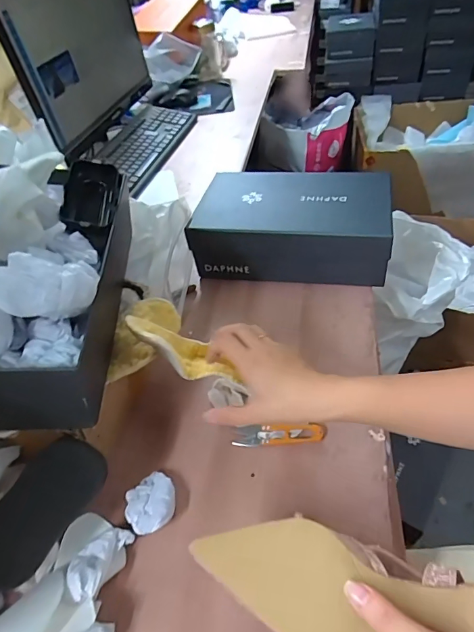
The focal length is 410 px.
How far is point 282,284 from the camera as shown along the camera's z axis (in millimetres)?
648

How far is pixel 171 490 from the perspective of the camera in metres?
0.431

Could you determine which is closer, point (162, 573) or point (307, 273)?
point (162, 573)

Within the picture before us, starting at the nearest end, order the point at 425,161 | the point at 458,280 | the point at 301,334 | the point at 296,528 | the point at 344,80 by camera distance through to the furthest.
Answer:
the point at 296,528 → the point at 301,334 → the point at 458,280 → the point at 425,161 → the point at 344,80

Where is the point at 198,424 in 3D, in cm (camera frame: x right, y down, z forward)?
(-4.3, 12.6, 49.2)

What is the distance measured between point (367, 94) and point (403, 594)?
1726 millimetres

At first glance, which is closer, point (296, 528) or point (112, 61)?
point (296, 528)

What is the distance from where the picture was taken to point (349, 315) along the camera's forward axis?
576mm

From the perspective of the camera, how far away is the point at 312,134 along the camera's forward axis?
1.340 m

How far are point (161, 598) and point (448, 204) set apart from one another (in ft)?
4.810

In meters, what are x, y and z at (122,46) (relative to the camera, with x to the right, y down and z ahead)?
(-0.288, -0.686, 1.072)

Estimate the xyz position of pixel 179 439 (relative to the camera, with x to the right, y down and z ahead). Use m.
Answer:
(-0.064, 0.141, 0.486)

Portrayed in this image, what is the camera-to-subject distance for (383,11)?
1.436m

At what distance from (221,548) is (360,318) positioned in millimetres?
358

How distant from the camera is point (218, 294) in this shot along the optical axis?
0.668m

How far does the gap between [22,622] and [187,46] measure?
1.276 meters

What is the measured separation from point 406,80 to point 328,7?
1015 mm

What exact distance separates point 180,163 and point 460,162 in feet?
3.093

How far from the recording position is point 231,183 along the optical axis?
69.2 cm

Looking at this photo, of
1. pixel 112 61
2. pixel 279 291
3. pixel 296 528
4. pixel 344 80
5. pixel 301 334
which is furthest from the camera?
pixel 344 80

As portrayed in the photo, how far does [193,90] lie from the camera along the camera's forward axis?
1.257m

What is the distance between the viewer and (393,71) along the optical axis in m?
1.550

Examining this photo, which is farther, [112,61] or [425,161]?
[425,161]
